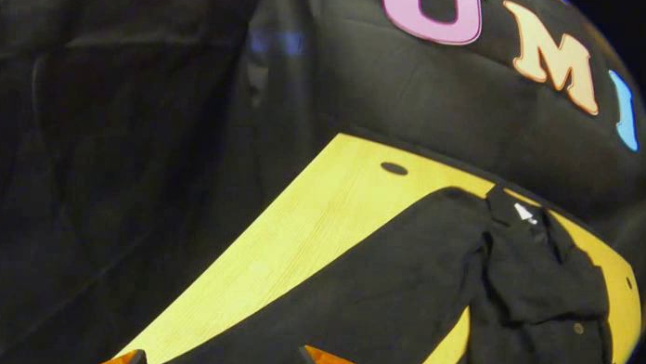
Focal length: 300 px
Depth reading at point <162, 340>?
13.9 cm

Between point <221, 164> and point <98, 162>, which is nearer the lens?
Point <98, 162>

What depth would a depth sensor at the camera report for point <176, 122>?
45.7 cm

Estimate how far from the lens point <233, 253> is.
23.2 cm

